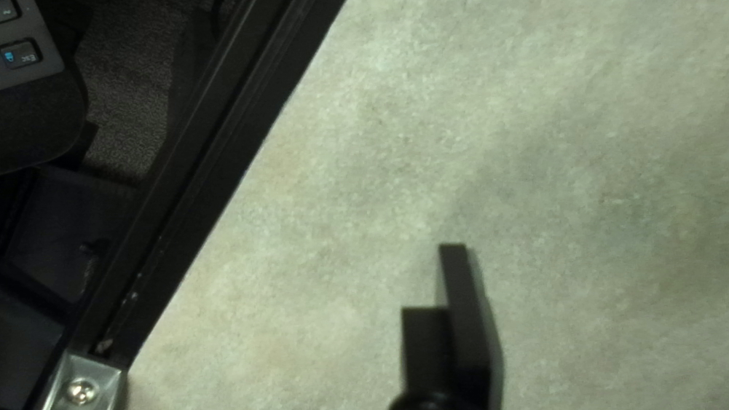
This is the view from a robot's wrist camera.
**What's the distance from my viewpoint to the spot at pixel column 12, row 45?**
The spot at pixel column 12, row 45 sits about 339mm away.

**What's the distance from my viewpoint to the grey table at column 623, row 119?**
The grey table at column 623, row 119 sits about 227mm away.

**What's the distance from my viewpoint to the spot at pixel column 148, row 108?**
The spot at pixel column 148, row 108 sits about 1142mm away.

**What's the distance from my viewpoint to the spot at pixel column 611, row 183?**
The spot at pixel column 611, row 183 sits about 238mm away.

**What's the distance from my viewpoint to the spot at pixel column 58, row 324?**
The spot at pixel column 58, row 324 sits about 359mm away.

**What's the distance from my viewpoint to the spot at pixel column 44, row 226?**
The spot at pixel column 44, row 226 sits about 1039mm away.

